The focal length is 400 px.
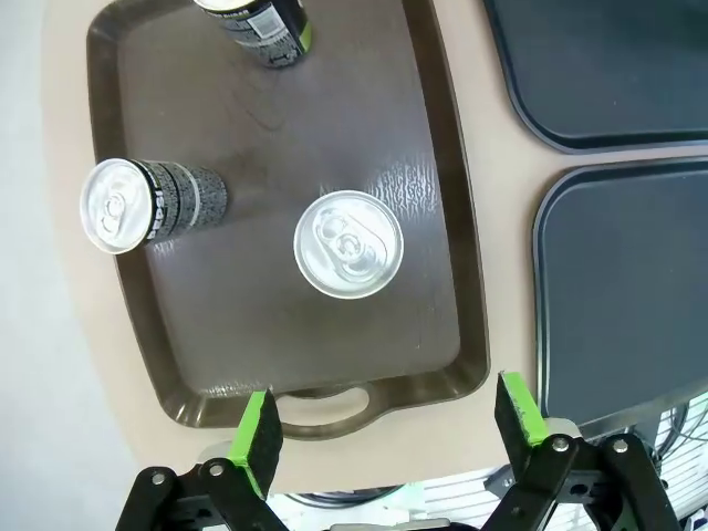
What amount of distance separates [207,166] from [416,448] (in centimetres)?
31.0

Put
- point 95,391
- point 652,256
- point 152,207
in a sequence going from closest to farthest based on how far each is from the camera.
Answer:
point 152,207 < point 652,256 < point 95,391

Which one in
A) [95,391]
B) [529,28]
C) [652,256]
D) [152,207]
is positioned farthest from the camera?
[95,391]

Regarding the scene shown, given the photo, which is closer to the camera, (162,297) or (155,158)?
(155,158)

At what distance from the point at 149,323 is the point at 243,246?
0.369ft

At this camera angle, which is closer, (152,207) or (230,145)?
(152,207)

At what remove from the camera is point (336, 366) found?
0.330 metres

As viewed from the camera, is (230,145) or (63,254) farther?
(63,254)

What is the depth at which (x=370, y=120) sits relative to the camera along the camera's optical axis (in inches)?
11.23

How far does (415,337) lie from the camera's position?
322mm

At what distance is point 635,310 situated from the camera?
0.311m

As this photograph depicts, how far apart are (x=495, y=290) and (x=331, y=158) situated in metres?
0.167

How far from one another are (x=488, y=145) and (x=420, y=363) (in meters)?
0.185

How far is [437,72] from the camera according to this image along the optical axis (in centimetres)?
26.8

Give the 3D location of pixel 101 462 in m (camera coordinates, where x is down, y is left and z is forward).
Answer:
(0.236, 0.311, 0.384)

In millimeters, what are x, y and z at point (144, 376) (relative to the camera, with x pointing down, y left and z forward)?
(103, 205, 346)

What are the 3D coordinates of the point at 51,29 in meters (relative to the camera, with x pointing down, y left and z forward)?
(-0.248, 0.311, 0.269)

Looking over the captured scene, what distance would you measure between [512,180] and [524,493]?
264 mm

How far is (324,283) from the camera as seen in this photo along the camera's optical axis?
0.192m

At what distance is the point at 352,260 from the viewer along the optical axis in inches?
7.44

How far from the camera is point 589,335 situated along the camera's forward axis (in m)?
0.318

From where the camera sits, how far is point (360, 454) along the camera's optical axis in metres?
0.354

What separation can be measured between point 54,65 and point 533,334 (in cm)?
52.3
